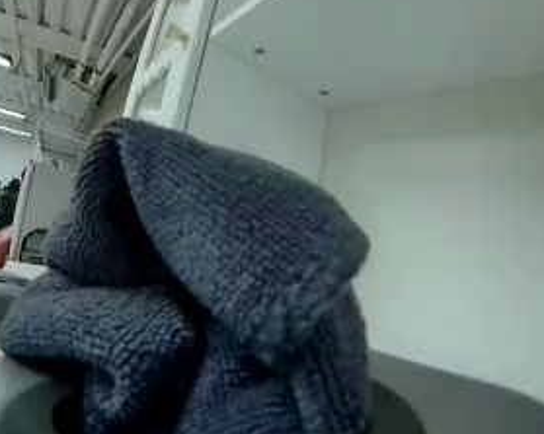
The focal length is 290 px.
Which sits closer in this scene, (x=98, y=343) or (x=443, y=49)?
(x=98, y=343)

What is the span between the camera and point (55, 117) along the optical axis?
9.239 ft

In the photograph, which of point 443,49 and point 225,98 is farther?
point 225,98

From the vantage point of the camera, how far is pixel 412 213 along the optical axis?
360 mm

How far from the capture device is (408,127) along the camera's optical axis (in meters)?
0.370

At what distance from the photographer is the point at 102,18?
145.7 cm

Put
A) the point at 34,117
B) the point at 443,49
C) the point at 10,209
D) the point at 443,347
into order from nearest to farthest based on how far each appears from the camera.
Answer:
the point at 443,49
the point at 443,347
the point at 10,209
the point at 34,117

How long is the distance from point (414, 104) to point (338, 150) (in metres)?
0.131

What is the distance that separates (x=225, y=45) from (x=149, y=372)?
1.170 ft

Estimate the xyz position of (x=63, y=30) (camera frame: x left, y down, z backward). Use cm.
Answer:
(201.8, -184.4, -211.1)

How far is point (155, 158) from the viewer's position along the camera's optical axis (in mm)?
59

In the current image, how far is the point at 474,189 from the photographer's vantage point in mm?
308

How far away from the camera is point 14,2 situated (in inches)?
61.44

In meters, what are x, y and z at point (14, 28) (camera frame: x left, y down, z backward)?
(2.393, -1.777, -1.802)

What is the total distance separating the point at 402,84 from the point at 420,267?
0.226m

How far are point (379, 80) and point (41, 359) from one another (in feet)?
1.330

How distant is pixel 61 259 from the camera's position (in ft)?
0.196
